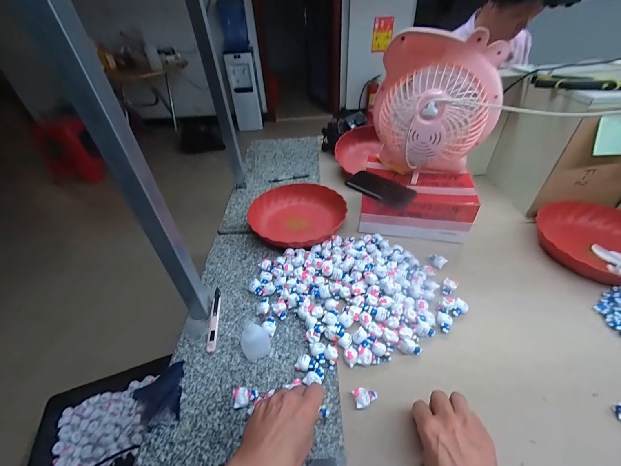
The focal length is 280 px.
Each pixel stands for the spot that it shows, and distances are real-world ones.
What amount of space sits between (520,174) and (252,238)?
2.334 ft

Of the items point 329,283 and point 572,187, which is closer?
point 329,283

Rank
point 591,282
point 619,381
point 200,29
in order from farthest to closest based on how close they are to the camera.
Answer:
1. point 200,29
2. point 591,282
3. point 619,381

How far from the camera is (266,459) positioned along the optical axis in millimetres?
292

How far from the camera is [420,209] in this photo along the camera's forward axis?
605mm

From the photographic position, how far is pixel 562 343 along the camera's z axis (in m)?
0.457

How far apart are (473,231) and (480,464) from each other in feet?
1.678

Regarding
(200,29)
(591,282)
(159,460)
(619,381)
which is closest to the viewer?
(159,460)

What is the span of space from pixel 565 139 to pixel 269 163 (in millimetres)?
796

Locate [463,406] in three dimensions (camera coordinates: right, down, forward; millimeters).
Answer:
(185, 209, 335)

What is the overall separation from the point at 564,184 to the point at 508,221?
0.132 metres

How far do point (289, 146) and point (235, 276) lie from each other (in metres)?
0.652

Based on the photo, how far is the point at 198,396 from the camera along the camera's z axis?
0.424 metres

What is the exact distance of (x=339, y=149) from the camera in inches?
35.20

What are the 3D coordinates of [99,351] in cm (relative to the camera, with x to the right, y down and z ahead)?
(-118.1, 66.6, 155.3)

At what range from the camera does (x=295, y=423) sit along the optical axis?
0.314 m

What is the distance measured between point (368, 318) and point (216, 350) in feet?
0.881

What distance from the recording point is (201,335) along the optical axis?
1.638 feet

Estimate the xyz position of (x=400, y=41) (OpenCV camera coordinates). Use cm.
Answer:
(17.3, -36.8, 53.2)

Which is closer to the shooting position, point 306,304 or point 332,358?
point 332,358

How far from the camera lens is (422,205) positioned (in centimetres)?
59.6

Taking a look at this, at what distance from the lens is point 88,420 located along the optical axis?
68.1 cm

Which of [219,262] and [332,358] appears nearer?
[332,358]
